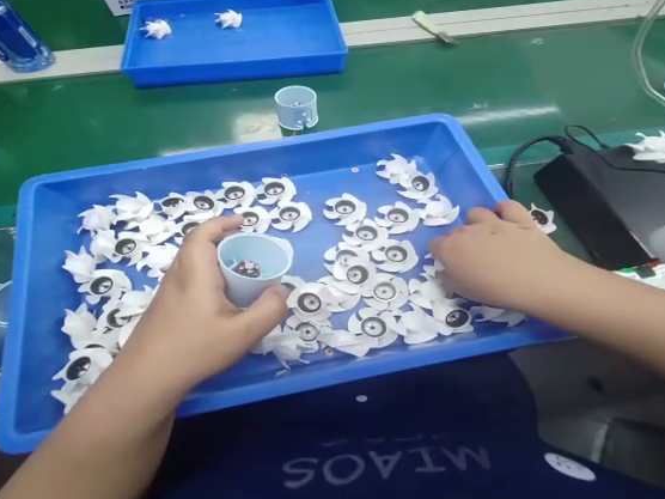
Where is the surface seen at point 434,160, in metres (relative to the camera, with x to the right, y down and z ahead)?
(0.117, -0.135, 0.425)

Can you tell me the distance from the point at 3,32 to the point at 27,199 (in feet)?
1.265

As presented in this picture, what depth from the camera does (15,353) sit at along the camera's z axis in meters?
0.292

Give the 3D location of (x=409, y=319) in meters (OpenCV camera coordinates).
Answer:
(0.071, 0.083, 0.364)

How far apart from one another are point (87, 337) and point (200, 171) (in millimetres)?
240

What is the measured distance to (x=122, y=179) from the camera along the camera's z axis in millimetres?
402

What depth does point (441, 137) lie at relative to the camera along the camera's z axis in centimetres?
40.0

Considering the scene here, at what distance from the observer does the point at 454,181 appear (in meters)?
0.411

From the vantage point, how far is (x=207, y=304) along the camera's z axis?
0.221m

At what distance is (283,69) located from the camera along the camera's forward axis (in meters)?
0.516

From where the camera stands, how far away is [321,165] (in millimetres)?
431

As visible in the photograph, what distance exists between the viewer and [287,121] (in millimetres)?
468

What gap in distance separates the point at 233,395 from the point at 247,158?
11.79 inches

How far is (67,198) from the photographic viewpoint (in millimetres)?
390

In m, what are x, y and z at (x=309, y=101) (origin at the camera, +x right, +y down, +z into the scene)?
(-0.028, -0.248, 0.448)
